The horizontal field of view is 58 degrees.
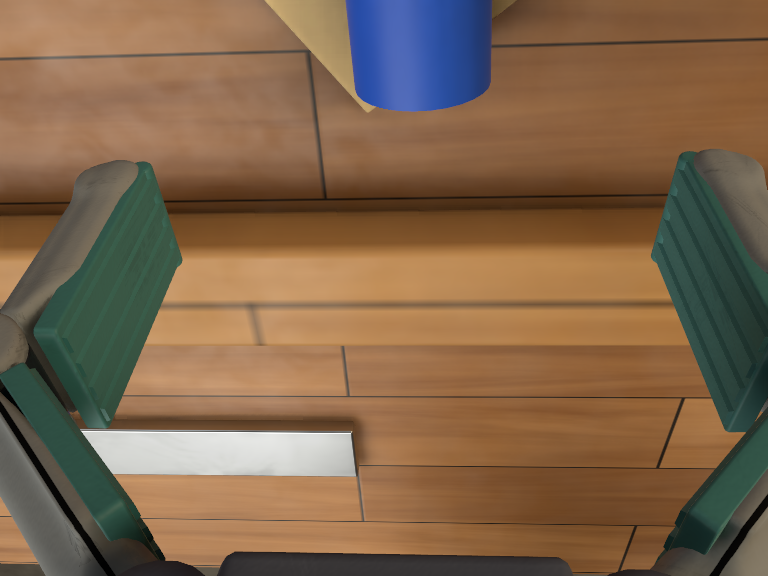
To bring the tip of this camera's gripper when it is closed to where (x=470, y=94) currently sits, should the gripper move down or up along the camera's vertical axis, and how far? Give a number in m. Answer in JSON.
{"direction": "up", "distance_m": 0.059}

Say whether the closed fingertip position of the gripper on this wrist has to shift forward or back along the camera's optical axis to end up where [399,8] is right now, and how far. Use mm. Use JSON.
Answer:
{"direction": "forward", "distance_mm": 108}

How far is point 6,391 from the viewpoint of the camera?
0.314 feet

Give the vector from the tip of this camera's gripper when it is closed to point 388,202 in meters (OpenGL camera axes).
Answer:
(-0.003, 0.029, -0.230)

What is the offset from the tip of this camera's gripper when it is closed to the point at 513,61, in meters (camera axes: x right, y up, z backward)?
(0.053, 0.086, -0.177)

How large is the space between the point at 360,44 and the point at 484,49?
1.86 inches

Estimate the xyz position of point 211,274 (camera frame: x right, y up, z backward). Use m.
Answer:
(-0.088, 0.007, -0.353)

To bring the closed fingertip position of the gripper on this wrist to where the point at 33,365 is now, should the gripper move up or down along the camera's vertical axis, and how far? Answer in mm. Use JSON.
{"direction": "down", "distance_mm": 27}

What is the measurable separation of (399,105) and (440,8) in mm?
39

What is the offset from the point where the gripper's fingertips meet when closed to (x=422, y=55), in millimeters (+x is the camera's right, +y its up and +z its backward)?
(9, 69, -117)

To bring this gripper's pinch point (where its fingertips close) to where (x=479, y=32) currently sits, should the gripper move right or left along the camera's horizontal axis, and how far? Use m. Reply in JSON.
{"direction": "right", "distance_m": 0.030}

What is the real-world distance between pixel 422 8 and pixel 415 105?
36 mm

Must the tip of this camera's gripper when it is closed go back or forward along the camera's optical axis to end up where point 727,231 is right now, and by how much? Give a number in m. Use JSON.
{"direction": "back", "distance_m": 0.028}

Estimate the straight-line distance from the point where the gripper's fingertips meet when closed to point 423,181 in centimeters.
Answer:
22.4

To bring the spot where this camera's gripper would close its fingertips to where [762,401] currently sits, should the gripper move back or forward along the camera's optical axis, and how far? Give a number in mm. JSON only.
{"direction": "back", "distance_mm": 33}

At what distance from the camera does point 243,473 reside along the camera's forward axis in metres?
0.517

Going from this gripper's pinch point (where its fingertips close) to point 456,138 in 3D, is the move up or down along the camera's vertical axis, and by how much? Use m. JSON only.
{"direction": "up", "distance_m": 0.057}

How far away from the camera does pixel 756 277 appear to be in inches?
3.91

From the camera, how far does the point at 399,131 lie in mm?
337

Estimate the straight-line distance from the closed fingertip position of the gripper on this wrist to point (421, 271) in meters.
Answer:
0.211
